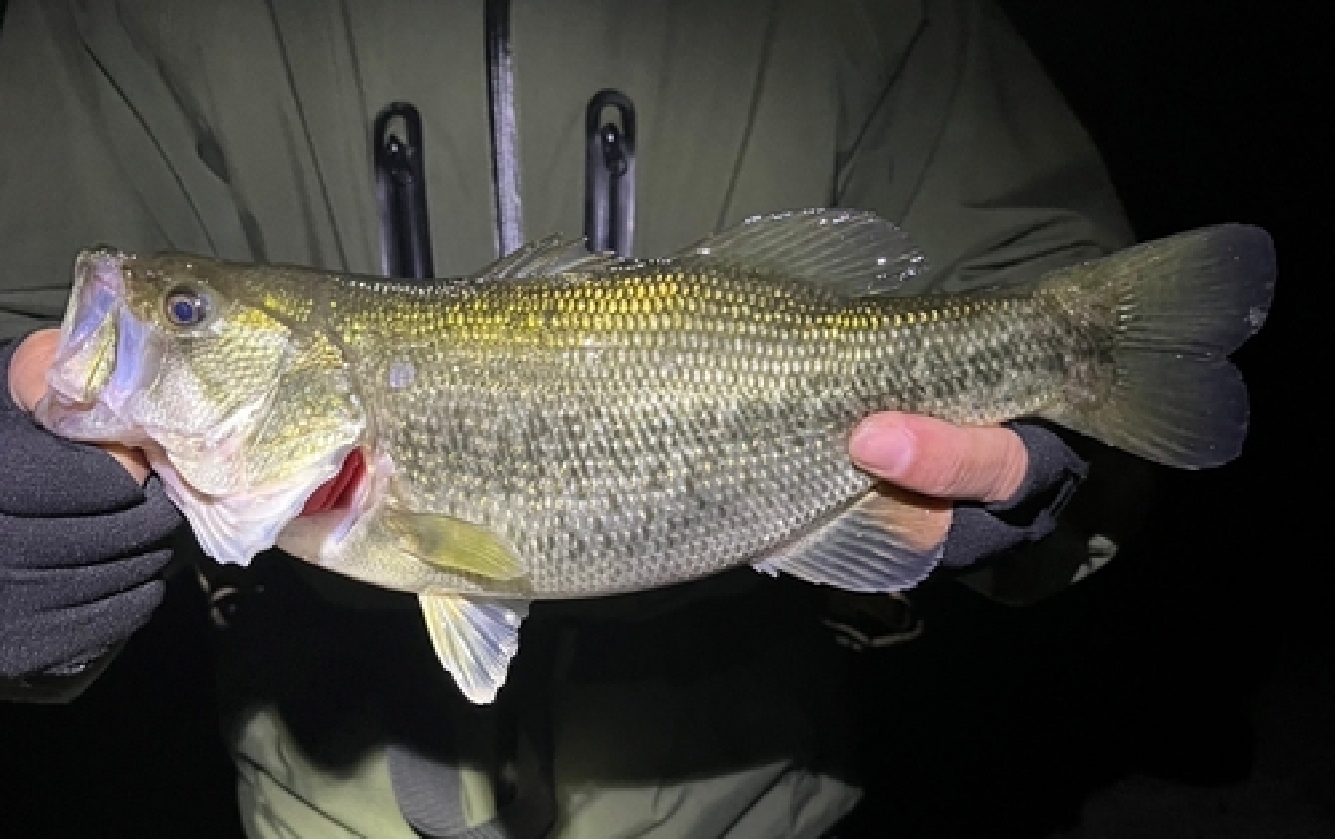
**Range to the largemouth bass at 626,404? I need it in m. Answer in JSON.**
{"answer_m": 0.741}

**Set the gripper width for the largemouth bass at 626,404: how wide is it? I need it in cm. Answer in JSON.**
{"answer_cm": 11.0}

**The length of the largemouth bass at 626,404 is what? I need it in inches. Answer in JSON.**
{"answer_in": 15.7}

